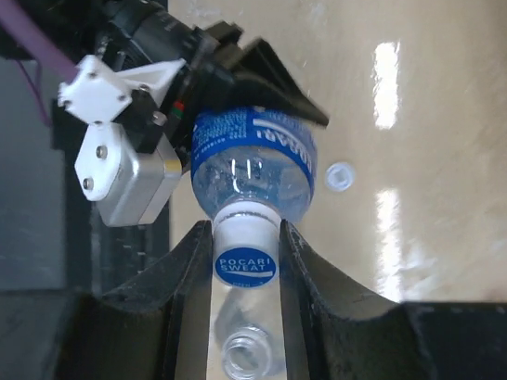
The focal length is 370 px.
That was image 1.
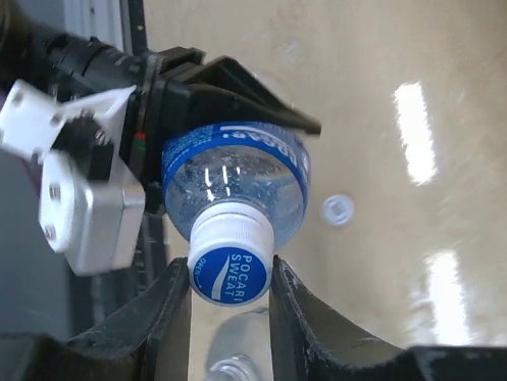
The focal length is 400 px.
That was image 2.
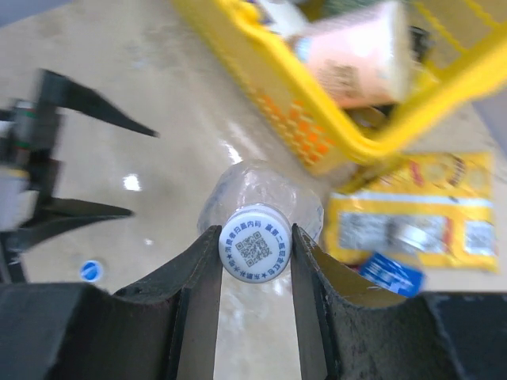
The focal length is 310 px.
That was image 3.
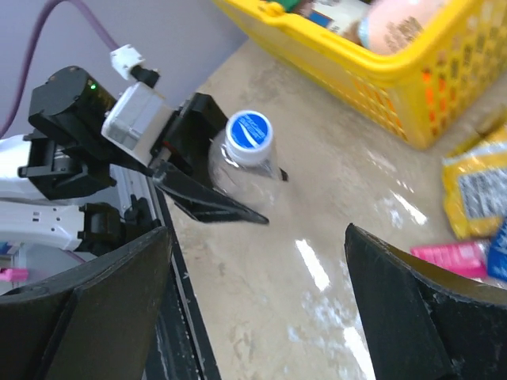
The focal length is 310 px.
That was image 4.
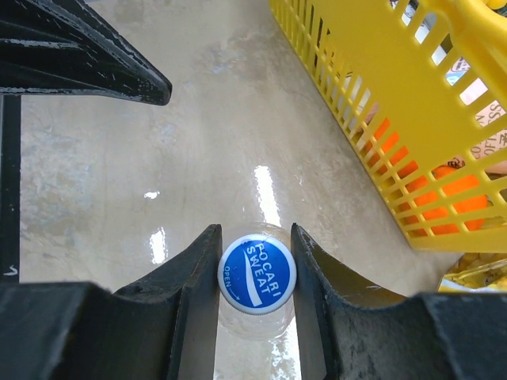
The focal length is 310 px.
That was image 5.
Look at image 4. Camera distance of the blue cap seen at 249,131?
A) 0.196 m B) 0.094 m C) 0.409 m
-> A
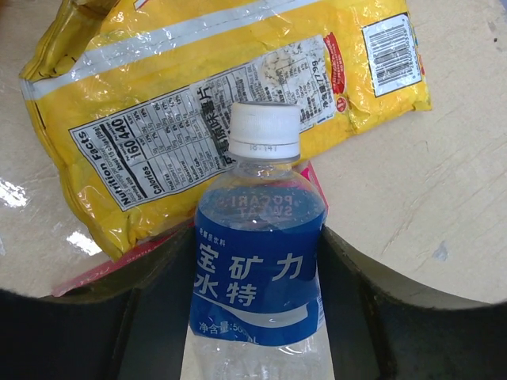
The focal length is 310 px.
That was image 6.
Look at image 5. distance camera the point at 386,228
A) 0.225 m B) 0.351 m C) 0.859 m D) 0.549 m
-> B
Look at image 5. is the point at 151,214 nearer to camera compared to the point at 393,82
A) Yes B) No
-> B
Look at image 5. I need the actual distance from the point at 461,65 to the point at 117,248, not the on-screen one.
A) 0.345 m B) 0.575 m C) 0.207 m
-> A
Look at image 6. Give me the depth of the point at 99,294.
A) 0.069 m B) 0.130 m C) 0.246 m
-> A
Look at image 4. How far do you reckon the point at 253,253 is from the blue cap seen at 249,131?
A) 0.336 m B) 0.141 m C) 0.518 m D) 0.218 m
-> A
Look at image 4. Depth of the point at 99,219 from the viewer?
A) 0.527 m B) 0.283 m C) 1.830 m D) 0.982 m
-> A
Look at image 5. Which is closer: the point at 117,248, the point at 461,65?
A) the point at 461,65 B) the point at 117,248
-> A
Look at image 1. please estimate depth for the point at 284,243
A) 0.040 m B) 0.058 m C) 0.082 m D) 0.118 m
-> D
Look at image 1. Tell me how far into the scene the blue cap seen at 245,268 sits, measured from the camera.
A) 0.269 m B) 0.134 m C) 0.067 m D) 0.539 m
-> B
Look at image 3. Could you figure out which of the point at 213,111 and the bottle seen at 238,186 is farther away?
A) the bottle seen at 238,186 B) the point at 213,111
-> B
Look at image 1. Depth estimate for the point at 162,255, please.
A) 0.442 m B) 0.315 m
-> A
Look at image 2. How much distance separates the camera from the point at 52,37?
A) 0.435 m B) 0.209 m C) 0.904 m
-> B
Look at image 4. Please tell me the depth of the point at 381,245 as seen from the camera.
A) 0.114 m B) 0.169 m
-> A
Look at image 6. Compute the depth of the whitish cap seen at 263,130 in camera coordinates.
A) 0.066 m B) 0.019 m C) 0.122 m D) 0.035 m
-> C
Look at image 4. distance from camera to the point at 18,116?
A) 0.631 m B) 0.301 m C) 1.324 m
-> A
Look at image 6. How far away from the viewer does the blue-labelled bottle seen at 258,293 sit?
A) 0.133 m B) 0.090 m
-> A
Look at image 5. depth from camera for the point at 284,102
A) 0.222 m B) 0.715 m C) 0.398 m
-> C
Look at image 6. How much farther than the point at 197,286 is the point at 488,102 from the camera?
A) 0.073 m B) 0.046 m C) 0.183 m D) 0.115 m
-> D
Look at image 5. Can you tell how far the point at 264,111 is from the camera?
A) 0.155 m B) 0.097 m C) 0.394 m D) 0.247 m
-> C
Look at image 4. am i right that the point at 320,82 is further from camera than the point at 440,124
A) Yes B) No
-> A
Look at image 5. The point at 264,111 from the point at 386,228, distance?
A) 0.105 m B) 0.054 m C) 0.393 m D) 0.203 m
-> D
